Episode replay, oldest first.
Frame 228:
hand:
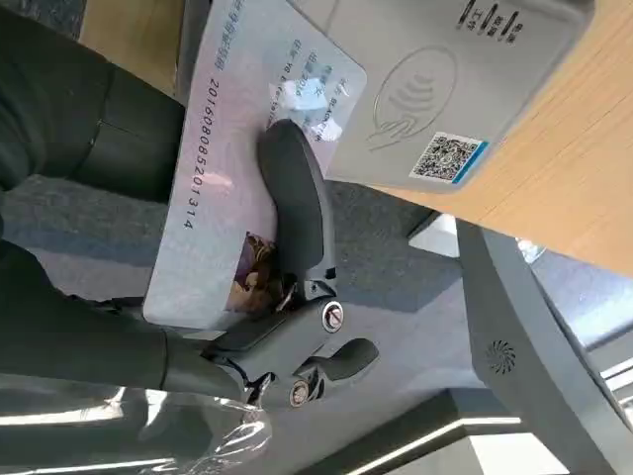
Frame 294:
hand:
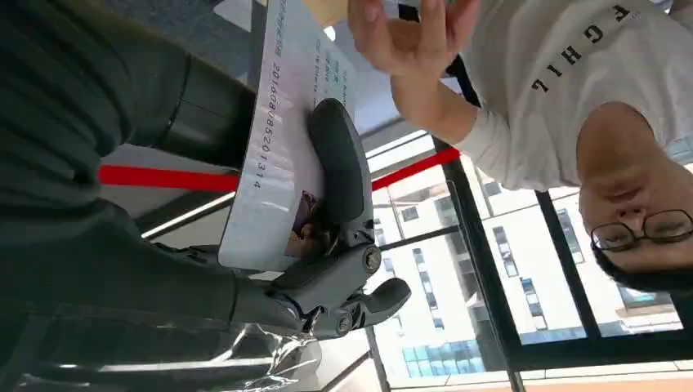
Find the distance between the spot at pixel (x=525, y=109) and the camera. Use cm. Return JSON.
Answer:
{"value_cm": 71.8}
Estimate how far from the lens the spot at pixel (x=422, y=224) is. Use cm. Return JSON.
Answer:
{"value_cm": 372.3}
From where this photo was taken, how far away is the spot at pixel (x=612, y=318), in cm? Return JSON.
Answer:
{"value_cm": 276.6}
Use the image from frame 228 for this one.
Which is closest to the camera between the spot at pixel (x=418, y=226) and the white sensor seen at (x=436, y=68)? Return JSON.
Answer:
{"value": "white sensor seen at (x=436, y=68)"}
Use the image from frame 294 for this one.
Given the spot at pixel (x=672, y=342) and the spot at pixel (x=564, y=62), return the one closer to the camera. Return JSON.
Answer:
{"value": "spot at pixel (x=564, y=62)"}
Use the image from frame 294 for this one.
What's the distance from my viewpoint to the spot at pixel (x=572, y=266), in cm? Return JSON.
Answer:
{"value_cm": 292.0}
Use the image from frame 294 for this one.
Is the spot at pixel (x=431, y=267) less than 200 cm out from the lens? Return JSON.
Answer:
{"value": false}
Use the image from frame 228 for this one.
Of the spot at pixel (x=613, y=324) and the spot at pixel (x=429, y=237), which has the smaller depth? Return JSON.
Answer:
{"value": "spot at pixel (x=429, y=237)"}
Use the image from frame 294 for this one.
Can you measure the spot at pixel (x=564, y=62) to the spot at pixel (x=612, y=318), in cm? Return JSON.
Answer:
{"value_cm": 293.8}
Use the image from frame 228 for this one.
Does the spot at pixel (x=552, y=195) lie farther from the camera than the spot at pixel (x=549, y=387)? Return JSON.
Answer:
{"value": false}
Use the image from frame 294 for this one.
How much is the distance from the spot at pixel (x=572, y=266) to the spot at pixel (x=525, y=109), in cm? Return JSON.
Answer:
{"value_cm": 277.4}
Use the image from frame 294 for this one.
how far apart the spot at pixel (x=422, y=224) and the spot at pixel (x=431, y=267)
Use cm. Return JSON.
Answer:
{"value_cm": 44.6}
